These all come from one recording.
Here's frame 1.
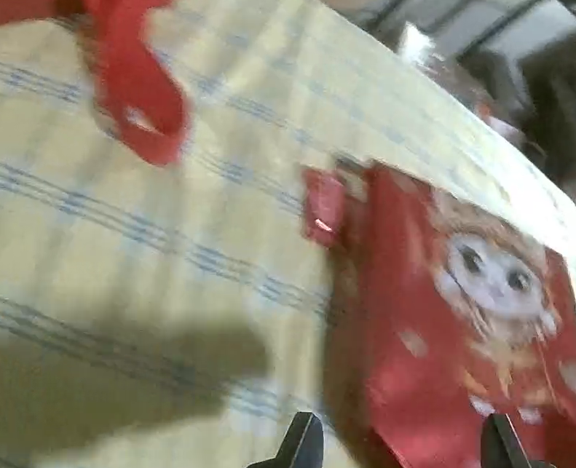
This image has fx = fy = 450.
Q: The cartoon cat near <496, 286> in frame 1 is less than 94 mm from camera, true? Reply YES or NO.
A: NO
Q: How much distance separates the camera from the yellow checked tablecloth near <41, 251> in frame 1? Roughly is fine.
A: ~142 mm
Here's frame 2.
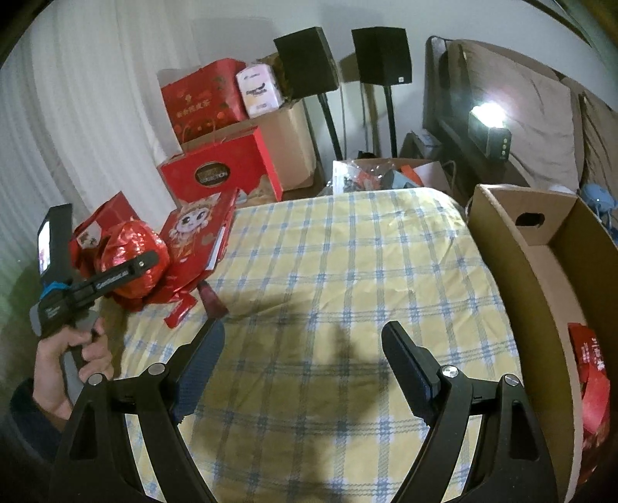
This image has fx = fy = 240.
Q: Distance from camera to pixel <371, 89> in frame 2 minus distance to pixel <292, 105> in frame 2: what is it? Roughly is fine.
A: ~188 mm
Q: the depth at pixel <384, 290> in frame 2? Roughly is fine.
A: ~207 mm
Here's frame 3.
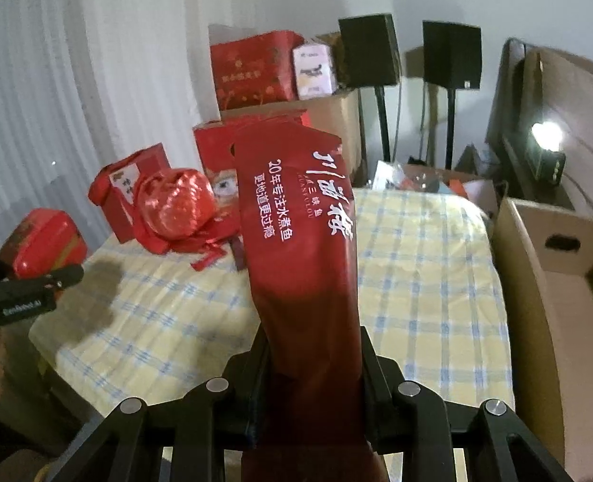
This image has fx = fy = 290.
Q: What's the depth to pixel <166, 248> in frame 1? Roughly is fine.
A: ~167 mm
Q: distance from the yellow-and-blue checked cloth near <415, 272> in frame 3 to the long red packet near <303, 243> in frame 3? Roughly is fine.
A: ~221 mm
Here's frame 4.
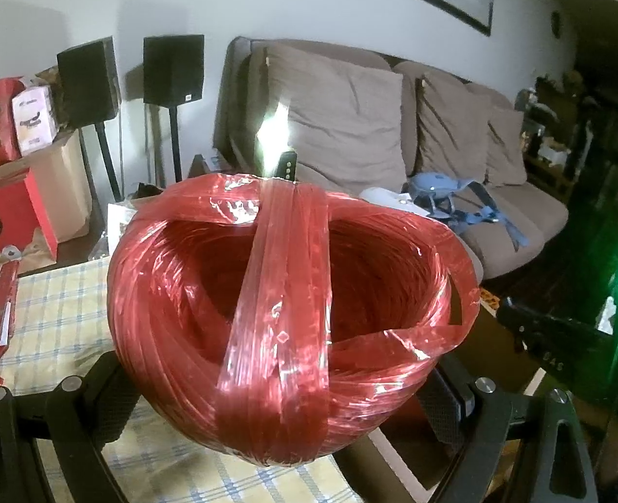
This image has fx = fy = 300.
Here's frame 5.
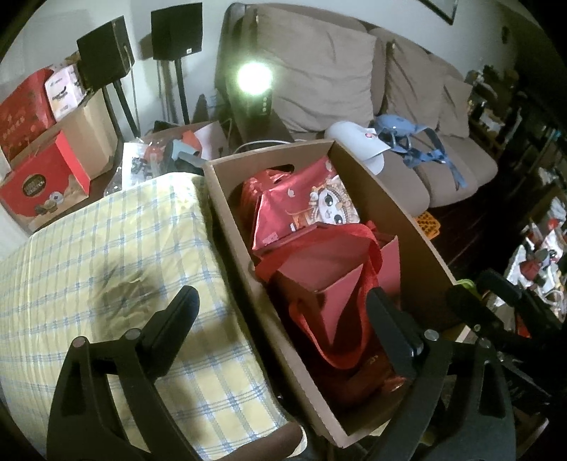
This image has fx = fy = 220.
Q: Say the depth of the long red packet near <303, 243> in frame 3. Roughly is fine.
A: ~104 mm
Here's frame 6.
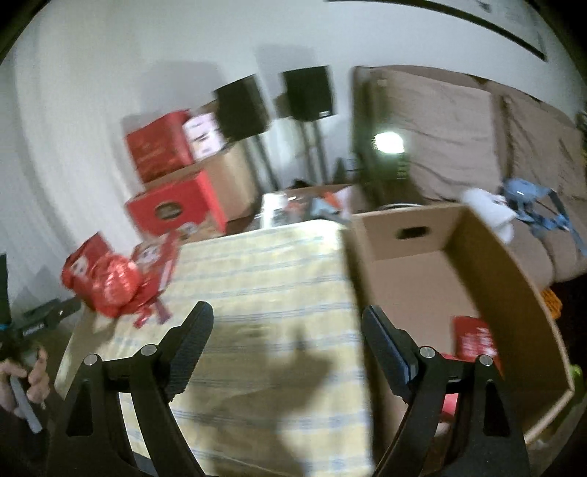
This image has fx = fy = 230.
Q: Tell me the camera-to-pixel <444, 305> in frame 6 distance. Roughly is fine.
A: ~299 mm
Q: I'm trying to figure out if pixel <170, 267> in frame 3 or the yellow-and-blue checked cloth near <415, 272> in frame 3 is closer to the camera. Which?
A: the yellow-and-blue checked cloth near <415, 272> in frame 3
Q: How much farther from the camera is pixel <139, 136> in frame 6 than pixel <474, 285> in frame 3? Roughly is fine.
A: 367 mm
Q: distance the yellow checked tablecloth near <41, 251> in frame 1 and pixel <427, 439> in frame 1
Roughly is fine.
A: ~162 mm
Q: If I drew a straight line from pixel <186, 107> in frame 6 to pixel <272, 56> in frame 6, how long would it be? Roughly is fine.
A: ~505 mm
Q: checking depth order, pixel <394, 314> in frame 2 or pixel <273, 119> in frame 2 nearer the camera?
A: pixel <394, 314> in frame 2
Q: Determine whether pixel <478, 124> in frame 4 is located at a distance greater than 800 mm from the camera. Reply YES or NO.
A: YES
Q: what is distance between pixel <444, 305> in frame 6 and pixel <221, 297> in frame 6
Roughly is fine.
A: ~364 mm
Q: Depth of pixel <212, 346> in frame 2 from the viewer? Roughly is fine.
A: ~96 mm
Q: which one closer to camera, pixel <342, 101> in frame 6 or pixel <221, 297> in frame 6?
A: pixel <221, 297> in frame 6
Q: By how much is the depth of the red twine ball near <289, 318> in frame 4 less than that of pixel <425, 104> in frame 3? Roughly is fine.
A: 895 mm
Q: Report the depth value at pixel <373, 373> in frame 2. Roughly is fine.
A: ~157 mm
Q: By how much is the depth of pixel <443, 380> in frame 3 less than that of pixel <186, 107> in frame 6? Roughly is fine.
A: 742 mm
